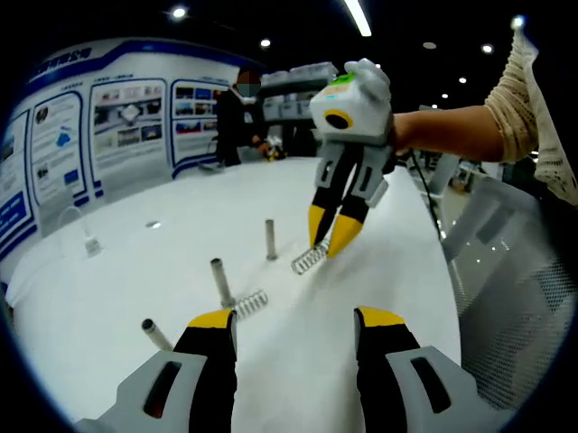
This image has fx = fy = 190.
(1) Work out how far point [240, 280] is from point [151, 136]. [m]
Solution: 2.188 m
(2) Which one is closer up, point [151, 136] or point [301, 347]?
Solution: Point [301, 347]
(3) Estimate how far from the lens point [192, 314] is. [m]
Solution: 0.168 m
